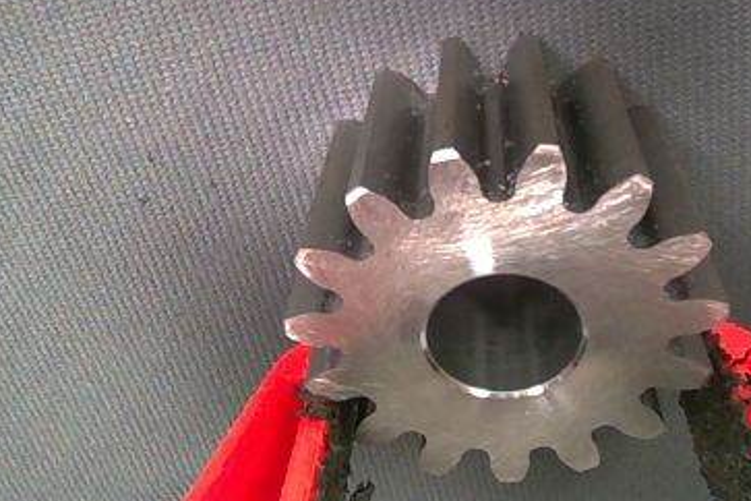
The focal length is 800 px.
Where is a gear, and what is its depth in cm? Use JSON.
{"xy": [481, 228], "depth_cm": 7.0}
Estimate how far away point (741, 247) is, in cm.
9.9
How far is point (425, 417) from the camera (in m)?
0.081
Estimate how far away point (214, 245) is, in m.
0.101
